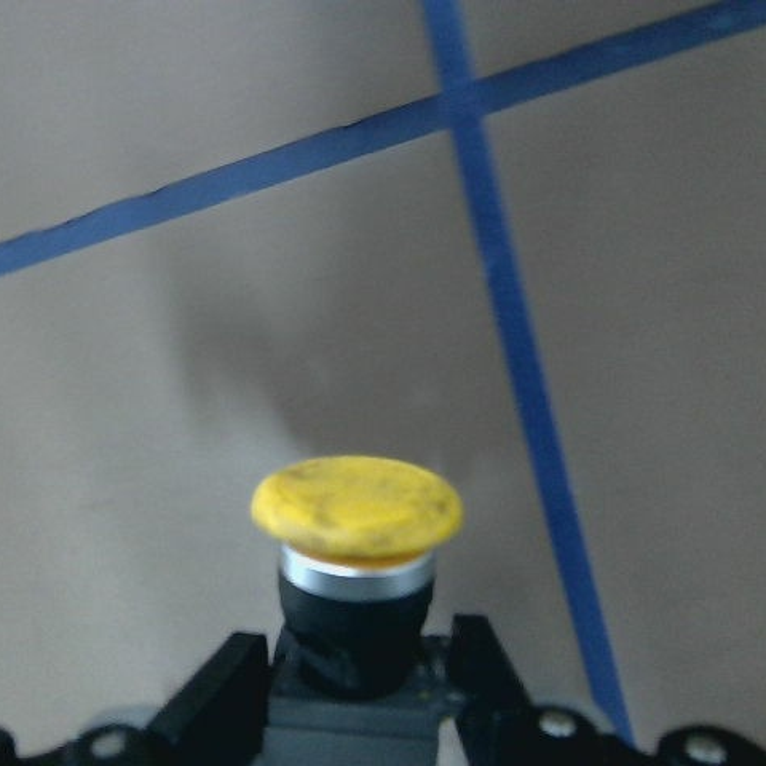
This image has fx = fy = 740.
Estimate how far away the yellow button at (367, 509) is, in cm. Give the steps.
True size ≈ 4.3 cm
Edge pixels: (252, 500), (461, 518)
Apparent size = √((461 - 252)² + (518 - 500)²) = 210 px
Distance = focal length × true size / apparent size = 740 × 4.3 / 210 = 15.2 cm
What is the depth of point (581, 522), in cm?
23.4
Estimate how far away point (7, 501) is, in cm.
24.8
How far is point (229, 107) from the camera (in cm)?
21.8
